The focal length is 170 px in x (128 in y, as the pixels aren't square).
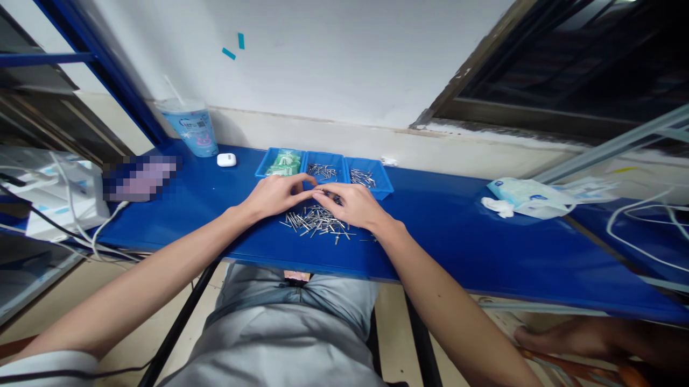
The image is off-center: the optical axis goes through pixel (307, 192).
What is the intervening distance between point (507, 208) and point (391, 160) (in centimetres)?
30.0

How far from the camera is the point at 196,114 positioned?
13.46 inches

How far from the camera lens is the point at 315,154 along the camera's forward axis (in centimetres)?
44.6

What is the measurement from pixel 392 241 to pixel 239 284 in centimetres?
38.2

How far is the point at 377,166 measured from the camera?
44.4 centimetres

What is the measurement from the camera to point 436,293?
8.71 inches

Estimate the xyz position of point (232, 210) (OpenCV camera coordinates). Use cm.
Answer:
(-12.3, 4.0, 27.7)

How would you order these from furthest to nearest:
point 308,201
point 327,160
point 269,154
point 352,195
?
point 327,160 → point 269,154 → point 308,201 → point 352,195

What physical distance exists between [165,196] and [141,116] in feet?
0.95

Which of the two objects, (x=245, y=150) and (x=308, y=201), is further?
(x=245, y=150)

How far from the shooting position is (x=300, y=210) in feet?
1.13

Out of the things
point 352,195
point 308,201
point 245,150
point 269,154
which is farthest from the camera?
point 245,150

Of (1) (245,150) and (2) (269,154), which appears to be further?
(1) (245,150)

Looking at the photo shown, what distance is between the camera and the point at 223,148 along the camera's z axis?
511 millimetres

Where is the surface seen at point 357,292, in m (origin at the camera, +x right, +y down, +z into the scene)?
(0.128, 0.338, 0.433)

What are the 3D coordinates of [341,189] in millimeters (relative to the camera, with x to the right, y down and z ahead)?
(54, -7, 273)

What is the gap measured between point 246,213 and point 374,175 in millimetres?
340

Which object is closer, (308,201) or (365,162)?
(308,201)

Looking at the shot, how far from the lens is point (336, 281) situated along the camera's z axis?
0.46 metres

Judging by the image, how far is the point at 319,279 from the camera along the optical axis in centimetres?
48.4

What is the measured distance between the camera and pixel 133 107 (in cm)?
41.4

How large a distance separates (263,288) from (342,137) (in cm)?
54.4

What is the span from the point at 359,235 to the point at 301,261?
0.12 meters
